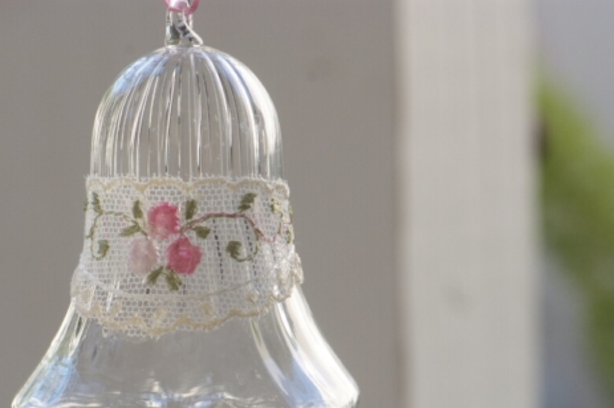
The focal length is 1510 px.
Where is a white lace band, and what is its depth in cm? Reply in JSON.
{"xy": [183, 253], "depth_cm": 28.7}
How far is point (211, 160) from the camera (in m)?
0.303
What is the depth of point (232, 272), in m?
0.290
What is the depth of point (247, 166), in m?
0.303
